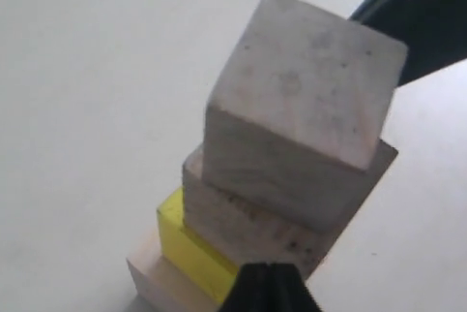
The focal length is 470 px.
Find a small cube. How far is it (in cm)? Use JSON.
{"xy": [301, 97], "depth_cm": 10.6}
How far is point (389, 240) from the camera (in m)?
0.349
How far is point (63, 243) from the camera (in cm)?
30.9
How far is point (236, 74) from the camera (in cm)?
10.8
